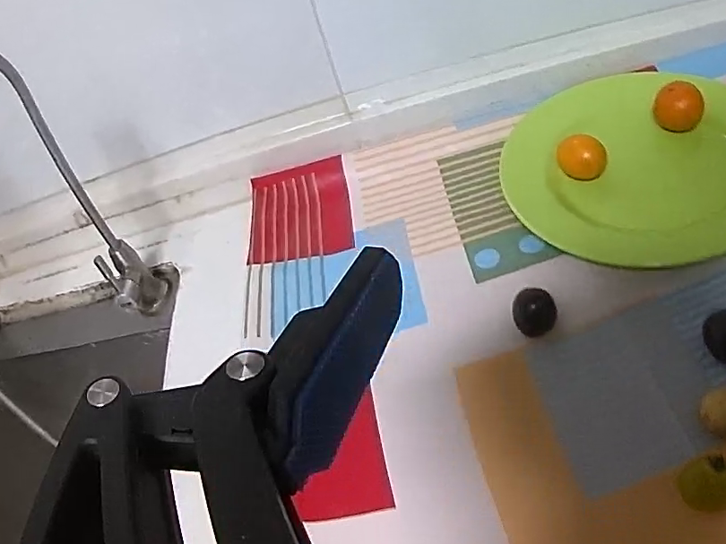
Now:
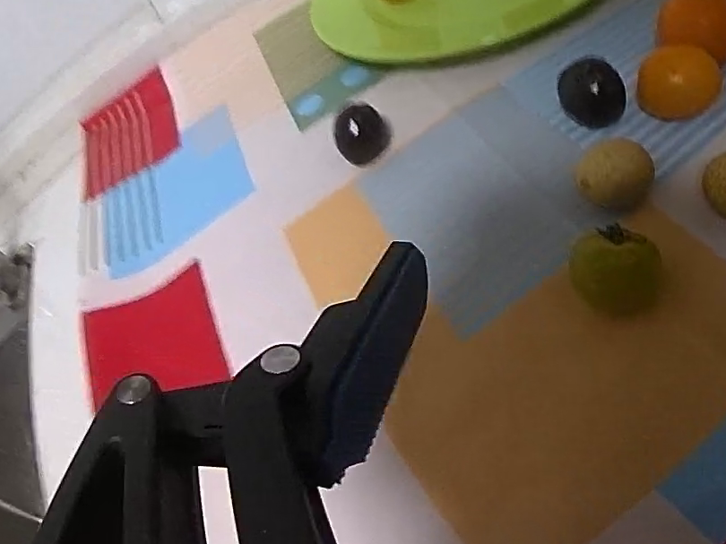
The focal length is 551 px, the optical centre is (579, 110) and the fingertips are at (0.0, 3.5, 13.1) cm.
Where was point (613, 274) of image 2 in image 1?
[712, 492]
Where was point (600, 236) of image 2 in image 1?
[707, 461]
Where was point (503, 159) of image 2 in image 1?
[648, 369]
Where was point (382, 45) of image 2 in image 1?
[561, 229]
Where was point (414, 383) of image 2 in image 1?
[544, 524]
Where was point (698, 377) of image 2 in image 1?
out of view
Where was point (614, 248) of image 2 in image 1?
[714, 473]
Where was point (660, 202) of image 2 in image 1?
out of view
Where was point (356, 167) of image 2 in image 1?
[525, 336]
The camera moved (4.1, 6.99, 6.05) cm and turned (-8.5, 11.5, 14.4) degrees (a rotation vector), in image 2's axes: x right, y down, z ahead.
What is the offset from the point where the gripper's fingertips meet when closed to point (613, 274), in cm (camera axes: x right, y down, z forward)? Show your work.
Match in image 1: (712, 492)
Lens distortion: too large to triangulate
Depth ~ 16.2 cm
Right of the camera ~ 1.0 cm
Down from the camera ~ 5.0 cm
Offset = (right, down, depth) - fingertips = (1.0, 5.0, 16.2) - (0.0, 3.5, 13.1) = (1.0, 1.5, 3.1) cm
Between the fingers? no
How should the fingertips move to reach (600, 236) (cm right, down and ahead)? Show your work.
Match in image 1: (707, 461)
Lens distortion: too large to triangulate
Depth ~ 17.2 cm
Right of the camera = (x - centre x) * depth / focal length = (600 - 579) * 17.2 / 551 = 0.7 cm
Down from the camera = (y - centre y) * depth / focal length = (236 - 110) * 17.2 / 551 = 3.9 cm
Offset = (right, down, depth) - fingertips = (0.7, 3.9, 17.2) - (0.0, 3.5, 13.1) = (0.7, 0.4, 4.1) cm
Between the fingers? no
